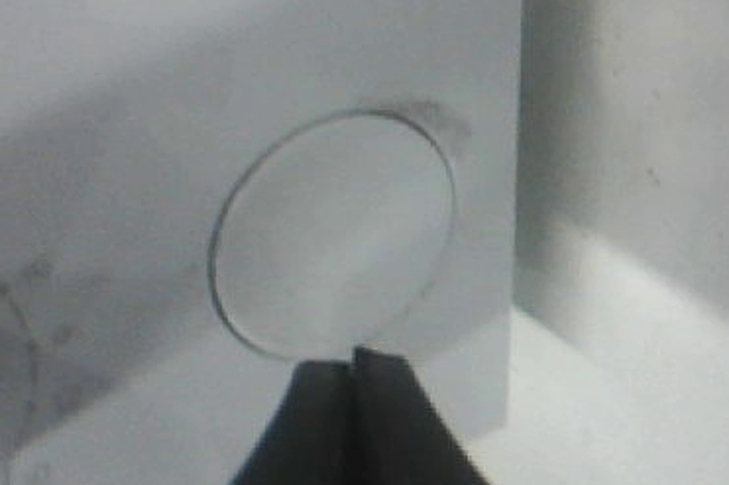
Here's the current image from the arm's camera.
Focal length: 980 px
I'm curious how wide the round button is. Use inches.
~1.4 inches
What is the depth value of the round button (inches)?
~5.1 inches
